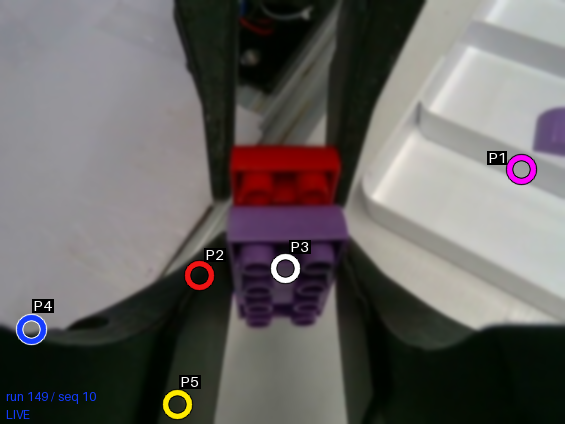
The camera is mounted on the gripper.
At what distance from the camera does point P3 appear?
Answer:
It's about 12.5 centimeters away.
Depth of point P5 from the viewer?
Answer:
8.3 centimeters or so.
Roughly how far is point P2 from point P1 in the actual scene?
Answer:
~28.9 centimeters
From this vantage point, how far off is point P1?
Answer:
Depth: 31.4 centimeters.
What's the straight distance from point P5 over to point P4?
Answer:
Approximately 36.1 centimeters.
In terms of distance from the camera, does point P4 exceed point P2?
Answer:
yes
